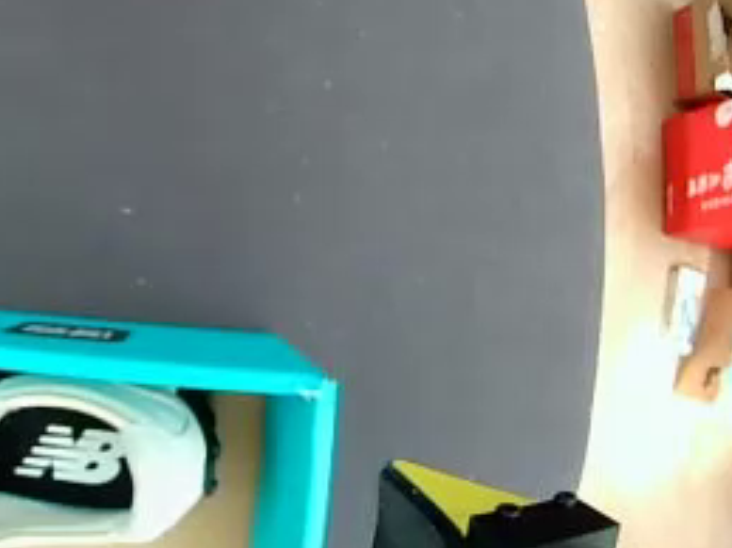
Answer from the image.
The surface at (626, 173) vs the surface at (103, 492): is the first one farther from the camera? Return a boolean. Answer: True
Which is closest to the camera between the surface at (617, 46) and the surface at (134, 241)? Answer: The surface at (134, 241).
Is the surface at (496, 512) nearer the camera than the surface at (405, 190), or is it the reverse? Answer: The surface at (496, 512).
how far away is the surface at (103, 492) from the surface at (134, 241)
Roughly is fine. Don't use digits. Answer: Fourteen centimetres.
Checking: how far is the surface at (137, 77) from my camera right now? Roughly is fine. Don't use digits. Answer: Thirty-two centimetres.
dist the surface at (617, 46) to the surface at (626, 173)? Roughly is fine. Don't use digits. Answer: Thirty-one centimetres.
